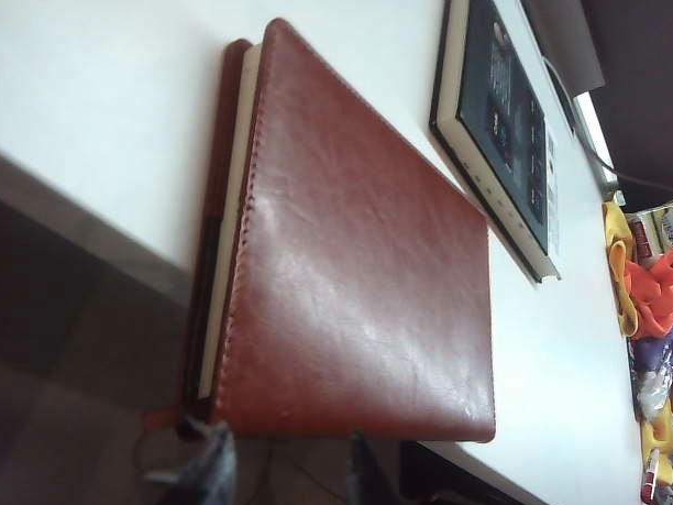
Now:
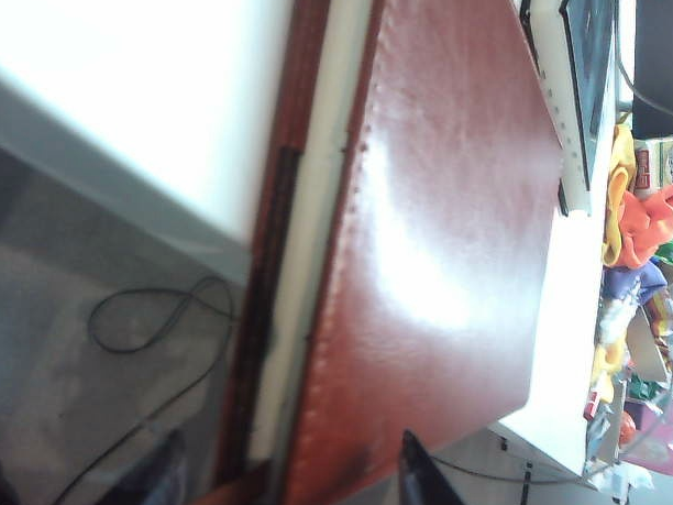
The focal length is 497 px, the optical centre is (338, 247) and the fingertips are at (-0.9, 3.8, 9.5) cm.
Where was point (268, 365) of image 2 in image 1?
[206, 344]
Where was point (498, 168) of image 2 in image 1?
[391, 227]
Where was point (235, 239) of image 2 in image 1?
[180, 268]
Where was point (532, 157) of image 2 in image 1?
[436, 221]
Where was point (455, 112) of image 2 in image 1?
[330, 188]
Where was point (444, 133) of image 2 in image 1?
[323, 199]
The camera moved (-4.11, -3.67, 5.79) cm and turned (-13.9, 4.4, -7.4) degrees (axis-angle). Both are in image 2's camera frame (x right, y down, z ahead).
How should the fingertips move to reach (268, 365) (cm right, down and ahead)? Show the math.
In image 1: (206, 344)
Lens distortion: small
Without the rotation = (206, 344) rotated by (13.9, -4.4, 7.4) degrees = (162, 203)
Disparity in y = 203 - 365 = -162 px
Pixels from centre = 203 - 247 = -44 px
Depth = (focal length * move down - pixels from centre * move ahead) / disparity = (497 * (-3.67) - (-44) * 5.79) / (-162) = (-1823.99 - (-254.76)) / (-162) = -1569.23 / (-162) = 9.7 cm
Right of the camera = (x - centre x) * depth / focal length = (268 - 338) * 9.7 / 497 = -1.4 cm
Down from the camera = (y - centre y) * depth / focal length = (365 - 247) * 9.7 / 497 = 2.3 cm
From the fingertips = (right, down, depth) - fingertips = (-1.4, 2.3, 9.7) - (-0.9, 3.8, 9.5) = (-0.5, -1.5, 0.2) cm
Between the fingers? maybe
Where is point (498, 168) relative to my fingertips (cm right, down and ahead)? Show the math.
In image 1: (391, 227)
Lens distortion: small
Without the rotation = (391, 227) rotated by (13.9, -4.4, 7.4) degrees = (364, 108)
Disparity in x = 364 - 498 = -134 px
Pixels from centre = 364 - 338 = 26 px
Depth = (focal length * move right - pixels from centre * move ahead) / disparity = (497 * (-4.11) - 26 * 5.79) / (-134) = (-2042.67 - 150.54) / (-134) = -2193.21 / (-134) = 16.4 cm
Right of the camera = (x - centre x) * depth / focal length = (498 - 338) * 16.4 / 497 = 5.3 cm
Down from the camera = (y - centre y) * depth / focal length = (168 - 247) * 16.4 / 497 = -2.6 cm
From the fingertips = (right, down, depth) - fingertips = (5.3, -2.6, 16.4) - (-0.9, 3.8, 9.5) = (6.2, -6.4, 6.9) cm
Between the fingers? no
